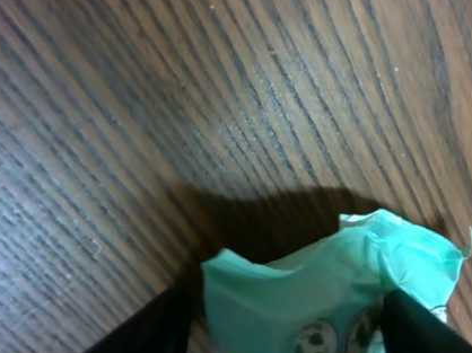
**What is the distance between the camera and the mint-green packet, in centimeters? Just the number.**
8.6

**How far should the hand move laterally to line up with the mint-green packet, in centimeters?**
right by 0.9

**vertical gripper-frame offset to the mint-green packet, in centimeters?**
up by 0.9

